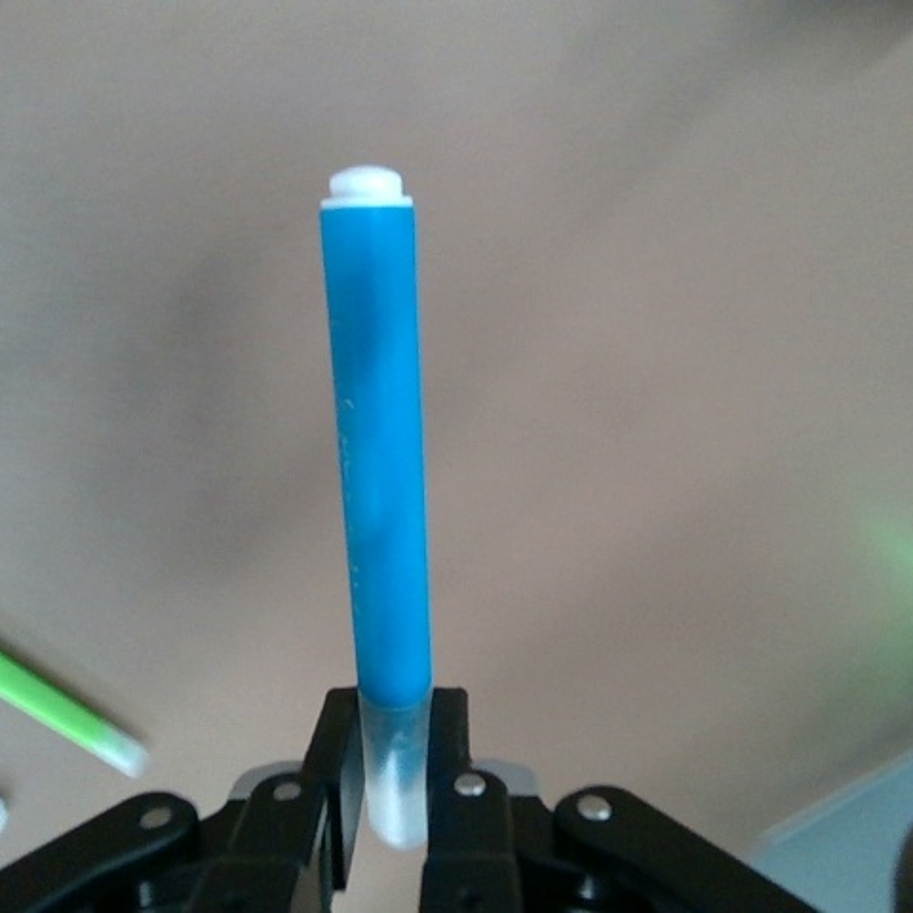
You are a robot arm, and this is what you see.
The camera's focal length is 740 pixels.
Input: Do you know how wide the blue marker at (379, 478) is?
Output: 1.5 cm
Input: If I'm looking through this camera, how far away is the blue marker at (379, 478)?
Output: 12.7 cm
